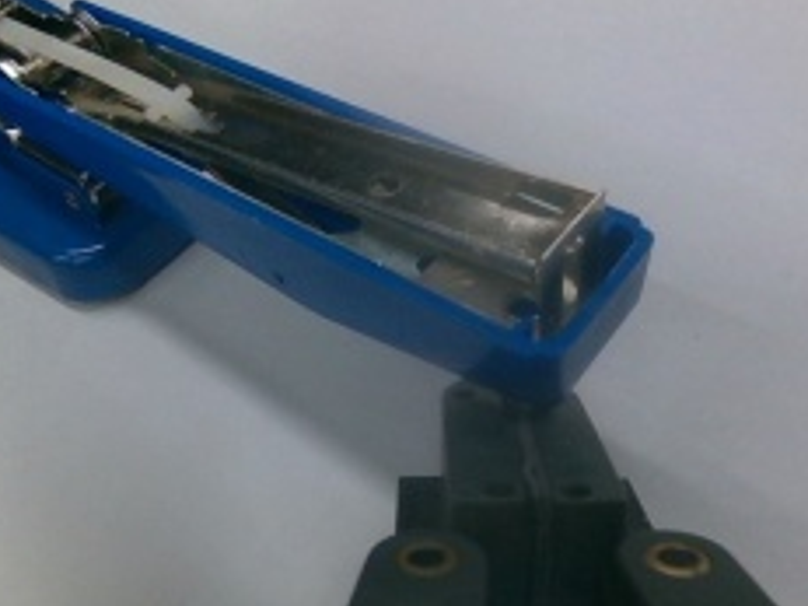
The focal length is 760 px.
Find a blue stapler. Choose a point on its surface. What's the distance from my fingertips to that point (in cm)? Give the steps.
Where the fingertips would meet: pixel (496, 432), depth ≈ 11.2 cm
Blue stapler: pixel (134, 148), depth ≈ 11.1 cm
Ahead = object depth − fingertip depth = 11.1 − 11.2 = -0.1 cm
Right of the fingertips ≈ -5.3 cm
Down from the fingertips ≈ -4.1 cm
Straight-line distance = √(ahead² + right² + down²) = √((-0.1)² + (-5.3)² + (-4.1)²) = 6.7 cm
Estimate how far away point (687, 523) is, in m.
0.112
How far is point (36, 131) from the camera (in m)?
0.126
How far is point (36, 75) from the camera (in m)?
0.123
